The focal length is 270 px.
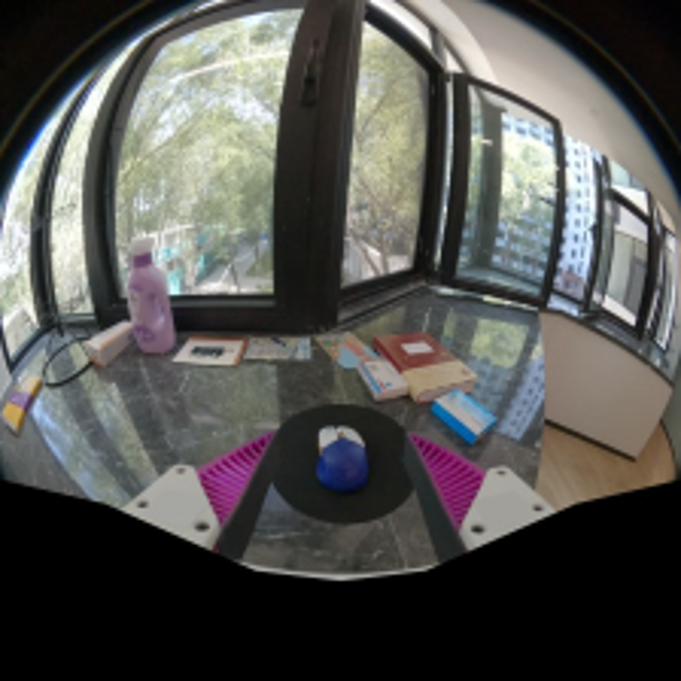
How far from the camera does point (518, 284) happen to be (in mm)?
1096

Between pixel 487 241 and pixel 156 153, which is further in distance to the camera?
pixel 487 241

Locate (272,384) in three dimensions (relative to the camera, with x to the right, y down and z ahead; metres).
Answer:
(-0.130, 0.085, 0.486)

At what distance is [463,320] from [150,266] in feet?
3.081

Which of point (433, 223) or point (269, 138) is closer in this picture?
point (269, 138)

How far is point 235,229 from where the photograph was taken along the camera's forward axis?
57.4 centimetres

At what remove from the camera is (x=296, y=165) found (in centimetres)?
44.9

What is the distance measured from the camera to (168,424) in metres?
0.355

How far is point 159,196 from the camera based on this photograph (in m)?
0.487

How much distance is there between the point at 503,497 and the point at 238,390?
46.0 centimetres

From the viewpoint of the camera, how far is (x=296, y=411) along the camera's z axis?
1.405 feet

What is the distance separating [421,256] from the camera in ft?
3.746

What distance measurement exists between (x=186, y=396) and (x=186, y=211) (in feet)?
1.485

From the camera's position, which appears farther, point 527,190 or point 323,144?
point 527,190

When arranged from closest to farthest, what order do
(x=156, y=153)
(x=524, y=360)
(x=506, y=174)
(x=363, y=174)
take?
(x=156, y=153), (x=524, y=360), (x=363, y=174), (x=506, y=174)

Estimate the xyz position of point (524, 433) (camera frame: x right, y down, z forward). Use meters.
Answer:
(0.345, 0.176, 0.387)

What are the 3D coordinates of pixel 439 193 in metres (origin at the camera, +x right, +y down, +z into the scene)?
(0.431, -0.643, 0.982)

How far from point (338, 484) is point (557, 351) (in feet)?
5.820

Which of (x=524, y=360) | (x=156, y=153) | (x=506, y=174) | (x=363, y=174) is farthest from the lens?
(x=506, y=174)

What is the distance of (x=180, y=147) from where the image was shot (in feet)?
1.416

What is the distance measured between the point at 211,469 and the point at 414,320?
2.561 feet

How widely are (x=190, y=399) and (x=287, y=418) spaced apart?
0.186 metres

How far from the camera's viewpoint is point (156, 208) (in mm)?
502
